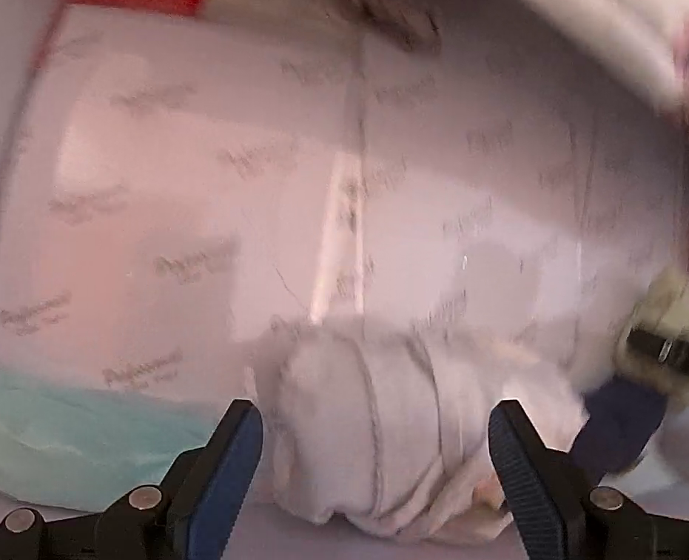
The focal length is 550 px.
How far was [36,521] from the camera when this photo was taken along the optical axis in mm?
67

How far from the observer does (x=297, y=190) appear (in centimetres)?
22.8

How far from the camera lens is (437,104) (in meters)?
0.255

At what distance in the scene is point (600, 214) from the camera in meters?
0.297

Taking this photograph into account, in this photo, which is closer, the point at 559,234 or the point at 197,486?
the point at 197,486

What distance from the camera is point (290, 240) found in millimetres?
227

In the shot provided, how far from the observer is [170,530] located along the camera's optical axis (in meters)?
0.068

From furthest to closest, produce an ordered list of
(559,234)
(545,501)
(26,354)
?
(559,234), (26,354), (545,501)

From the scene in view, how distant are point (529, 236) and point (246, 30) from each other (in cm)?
18.2

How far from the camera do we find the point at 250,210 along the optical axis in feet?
0.728

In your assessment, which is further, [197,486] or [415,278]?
[415,278]

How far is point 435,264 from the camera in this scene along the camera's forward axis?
0.252 m

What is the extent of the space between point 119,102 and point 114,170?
0.098ft

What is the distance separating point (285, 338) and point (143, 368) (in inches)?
2.48

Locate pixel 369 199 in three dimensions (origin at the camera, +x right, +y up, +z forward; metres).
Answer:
(0.011, 0.037, 0.240)

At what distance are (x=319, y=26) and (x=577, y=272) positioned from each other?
0.654 ft

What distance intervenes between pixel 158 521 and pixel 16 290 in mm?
164

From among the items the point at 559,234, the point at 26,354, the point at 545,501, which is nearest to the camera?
the point at 545,501

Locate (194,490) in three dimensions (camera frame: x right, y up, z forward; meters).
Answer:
(-0.025, -0.033, 0.077)

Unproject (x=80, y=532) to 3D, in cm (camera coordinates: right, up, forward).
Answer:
(-4.3, -3.9, 6.8)

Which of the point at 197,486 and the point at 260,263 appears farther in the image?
the point at 260,263

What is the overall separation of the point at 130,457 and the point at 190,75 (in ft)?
0.537

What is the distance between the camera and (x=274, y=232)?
0.738 feet
